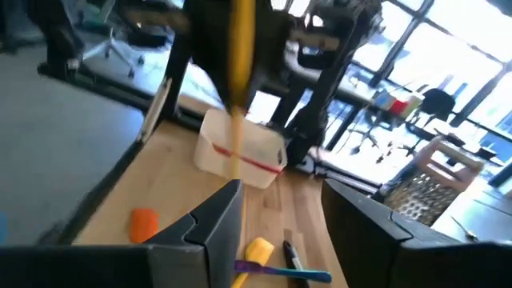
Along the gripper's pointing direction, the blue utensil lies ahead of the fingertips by 20.8 centimeters.
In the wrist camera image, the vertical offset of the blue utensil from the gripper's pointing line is 26.1 centimeters down.
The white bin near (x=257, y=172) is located 42.9 centimeters from the end effector's fingertips.
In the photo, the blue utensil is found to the left of the gripper.
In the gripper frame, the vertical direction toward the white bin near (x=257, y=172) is down.
